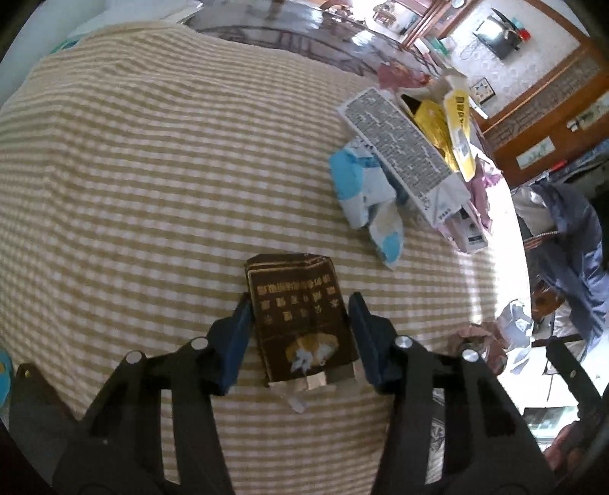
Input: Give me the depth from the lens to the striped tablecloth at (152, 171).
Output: around 131 millimetres
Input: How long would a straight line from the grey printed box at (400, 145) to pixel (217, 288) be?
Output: around 147 millimetres
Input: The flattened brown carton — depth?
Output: around 113 millimetres
